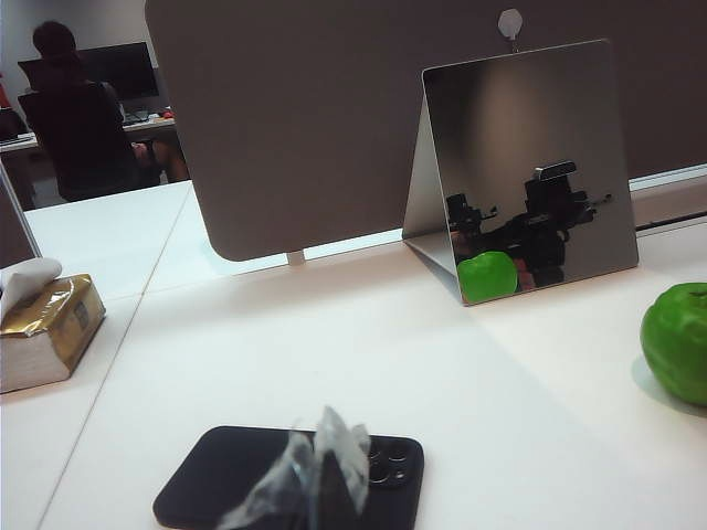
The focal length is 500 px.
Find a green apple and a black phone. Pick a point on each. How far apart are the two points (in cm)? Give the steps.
Green apple: at (676, 341), depth: about 31.6 cm
Black phone: at (225, 469), depth: about 33.1 cm
Offset across the image: about 29.9 cm
Depth offset = 33.1 - 31.6 = 1.5 cm
Total distance = sqrt(offset across the image^2 + depth offset^2) = sqrt(29.9^2 + 1.5^2) = 29.9 cm
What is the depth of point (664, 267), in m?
0.515
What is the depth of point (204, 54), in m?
0.553
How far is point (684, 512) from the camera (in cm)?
26.5
